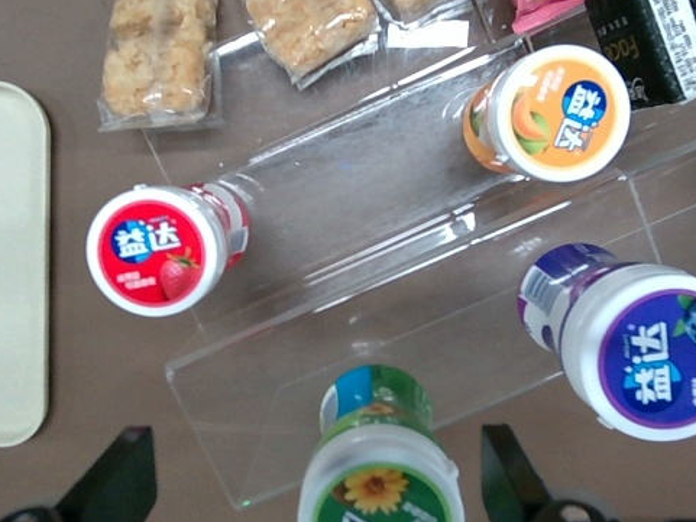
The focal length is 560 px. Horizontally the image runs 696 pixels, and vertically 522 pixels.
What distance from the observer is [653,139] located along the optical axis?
294mm

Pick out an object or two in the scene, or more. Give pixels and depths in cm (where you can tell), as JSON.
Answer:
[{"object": "clear acrylic riser", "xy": [439, 253]}, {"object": "green gum", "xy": [381, 506], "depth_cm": 18.1}]

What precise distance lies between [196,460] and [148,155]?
23.2cm

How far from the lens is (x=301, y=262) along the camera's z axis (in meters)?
0.400

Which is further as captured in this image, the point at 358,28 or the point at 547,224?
the point at 358,28

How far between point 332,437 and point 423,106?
0.832 ft

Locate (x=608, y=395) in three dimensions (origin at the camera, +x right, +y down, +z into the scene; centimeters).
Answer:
(8.1, 4.2, 17.4)

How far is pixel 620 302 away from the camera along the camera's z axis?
0.556 feet

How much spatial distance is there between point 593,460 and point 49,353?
418 millimetres

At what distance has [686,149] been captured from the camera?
0.245 m

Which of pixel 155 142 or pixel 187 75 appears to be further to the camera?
pixel 155 142

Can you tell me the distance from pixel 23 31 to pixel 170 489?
0.352 m

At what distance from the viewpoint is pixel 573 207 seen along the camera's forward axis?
24.9 centimetres

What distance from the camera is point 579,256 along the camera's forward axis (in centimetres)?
22.5

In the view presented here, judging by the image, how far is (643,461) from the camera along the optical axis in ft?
1.388

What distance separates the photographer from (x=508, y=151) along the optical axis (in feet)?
0.732

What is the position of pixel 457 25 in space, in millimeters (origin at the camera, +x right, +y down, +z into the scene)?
(74, -159, 367)

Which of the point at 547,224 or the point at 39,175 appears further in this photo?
the point at 39,175
